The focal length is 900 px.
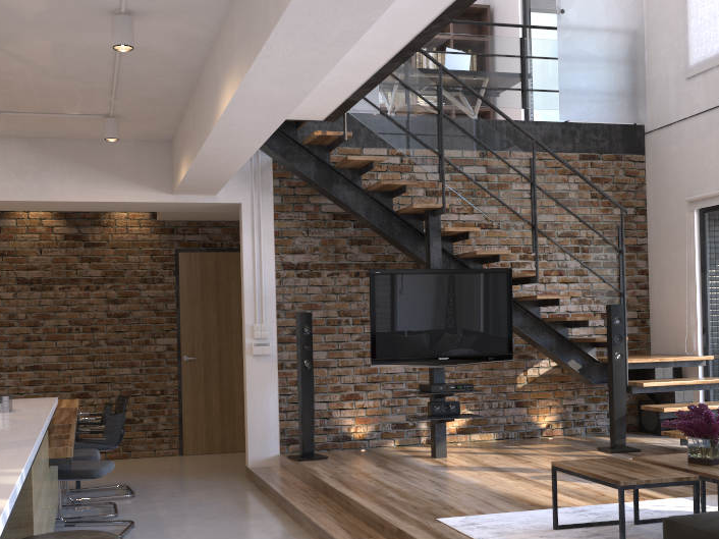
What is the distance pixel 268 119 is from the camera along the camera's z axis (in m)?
4.99

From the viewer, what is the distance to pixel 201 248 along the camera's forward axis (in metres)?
9.34

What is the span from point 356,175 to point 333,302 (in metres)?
1.15

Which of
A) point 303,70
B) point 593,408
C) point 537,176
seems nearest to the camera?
point 303,70

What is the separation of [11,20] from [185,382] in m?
5.20

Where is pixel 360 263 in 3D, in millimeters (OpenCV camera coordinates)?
(3, -52, 7988)

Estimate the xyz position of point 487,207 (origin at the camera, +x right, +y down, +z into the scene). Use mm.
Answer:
(1021, -494, 7319)

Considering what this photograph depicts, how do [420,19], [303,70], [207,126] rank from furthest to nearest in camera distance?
[207,126]
[420,19]
[303,70]

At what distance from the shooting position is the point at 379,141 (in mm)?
8114

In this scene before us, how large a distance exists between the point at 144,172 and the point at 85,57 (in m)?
2.32

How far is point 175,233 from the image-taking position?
928 cm

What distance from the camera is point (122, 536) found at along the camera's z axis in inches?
215

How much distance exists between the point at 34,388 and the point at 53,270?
1186 mm

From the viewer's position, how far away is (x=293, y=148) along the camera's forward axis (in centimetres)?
740

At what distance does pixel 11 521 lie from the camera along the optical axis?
9.55ft

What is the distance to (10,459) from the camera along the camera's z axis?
264cm

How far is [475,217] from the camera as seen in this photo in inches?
328

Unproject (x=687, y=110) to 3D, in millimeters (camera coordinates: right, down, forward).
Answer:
(2936, -1415, 8297)

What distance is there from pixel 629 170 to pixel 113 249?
16.9 feet

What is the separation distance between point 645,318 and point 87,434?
560cm

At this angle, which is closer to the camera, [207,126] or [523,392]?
[207,126]

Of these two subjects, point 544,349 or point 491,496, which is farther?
point 544,349
